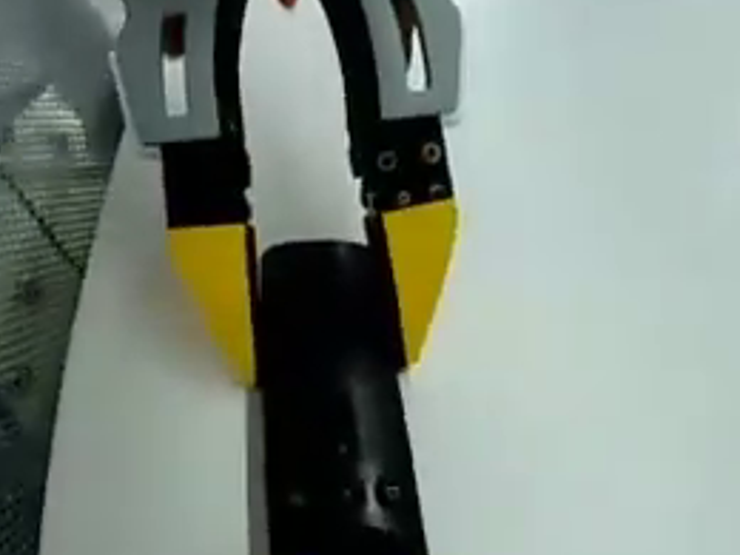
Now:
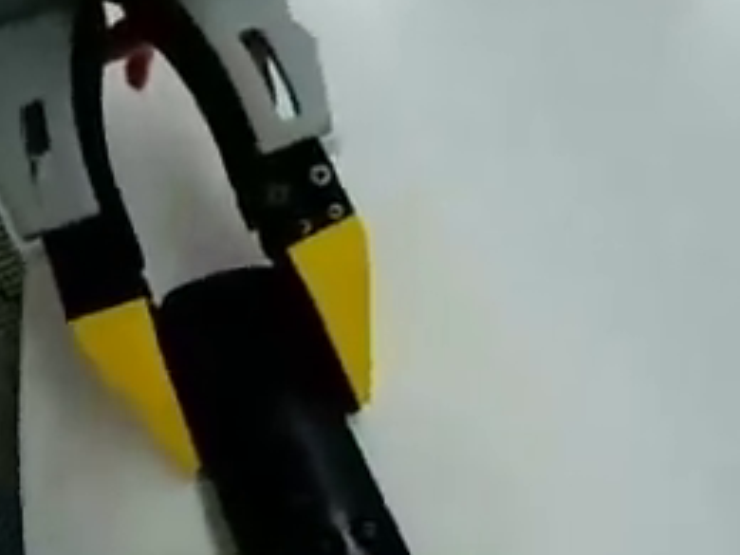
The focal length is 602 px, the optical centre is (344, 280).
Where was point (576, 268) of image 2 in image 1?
[634, 284]
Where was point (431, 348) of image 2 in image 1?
[493, 332]
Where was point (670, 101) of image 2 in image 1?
[736, 153]
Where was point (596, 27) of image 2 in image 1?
[674, 80]
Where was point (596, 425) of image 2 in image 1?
[639, 423]
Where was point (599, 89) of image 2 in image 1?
[671, 134]
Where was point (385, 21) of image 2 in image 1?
[480, 51]
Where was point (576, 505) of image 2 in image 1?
[613, 492]
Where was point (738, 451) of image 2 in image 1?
out of view
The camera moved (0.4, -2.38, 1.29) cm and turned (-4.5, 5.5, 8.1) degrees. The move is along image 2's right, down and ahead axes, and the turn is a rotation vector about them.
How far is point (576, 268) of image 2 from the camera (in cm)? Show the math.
Same point in image 1: (634, 284)
Lens distortion: too large to triangulate
Depth by eye ~ 19.2 cm
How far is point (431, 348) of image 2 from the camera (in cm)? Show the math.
Same point in image 1: (493, 332)
Lens distortion: small
Without the rotation = (493, 332) rotated by (4.5, -5.5, -8.1) degrees = (435, 267)
Parallax in y = 267 - 348 = -81 px
Pixels from centre = 267 - 280 = -13 px
Depth = (focal length * move down - pixels from centre * move ahead) / parallax = (602 * (-2.38) - (-13) * 1.29) / (-81) = (-1432.76 - (-16.77)) / (-81) = -1415.99 / (-81) = 17.5 cm
